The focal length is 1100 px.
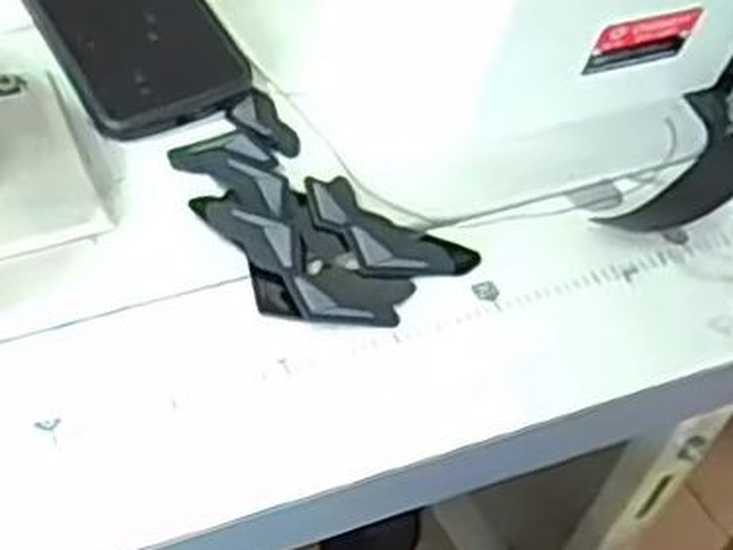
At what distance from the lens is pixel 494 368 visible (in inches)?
18.77

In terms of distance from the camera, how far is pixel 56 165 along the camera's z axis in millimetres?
487

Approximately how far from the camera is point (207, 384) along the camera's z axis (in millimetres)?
444

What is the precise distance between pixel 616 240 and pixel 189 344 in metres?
0.20

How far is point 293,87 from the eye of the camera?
1.823 ft

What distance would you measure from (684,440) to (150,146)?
1.661 feet

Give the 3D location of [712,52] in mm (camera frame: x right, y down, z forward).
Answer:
(167, -110, 605)

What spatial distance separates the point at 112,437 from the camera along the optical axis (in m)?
0.42

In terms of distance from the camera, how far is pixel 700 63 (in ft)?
1.99

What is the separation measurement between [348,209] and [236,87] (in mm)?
89

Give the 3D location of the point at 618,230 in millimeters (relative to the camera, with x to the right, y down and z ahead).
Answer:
(111, -19, 537)

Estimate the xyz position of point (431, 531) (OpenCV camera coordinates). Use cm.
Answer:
(6.3, 26.9, 116.6)

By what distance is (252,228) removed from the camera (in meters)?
0.49

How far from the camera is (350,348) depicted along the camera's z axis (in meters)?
0.47

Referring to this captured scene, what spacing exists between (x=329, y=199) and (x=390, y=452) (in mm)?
125

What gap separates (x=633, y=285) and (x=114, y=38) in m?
0.27

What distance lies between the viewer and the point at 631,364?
0.48 metres
